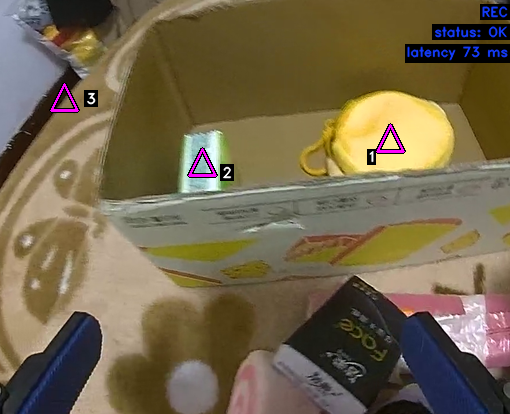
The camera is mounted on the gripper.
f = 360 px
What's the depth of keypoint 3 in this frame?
113.9 centimetres
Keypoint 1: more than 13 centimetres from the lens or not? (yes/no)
yes
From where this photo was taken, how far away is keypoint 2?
20.1 centimetres
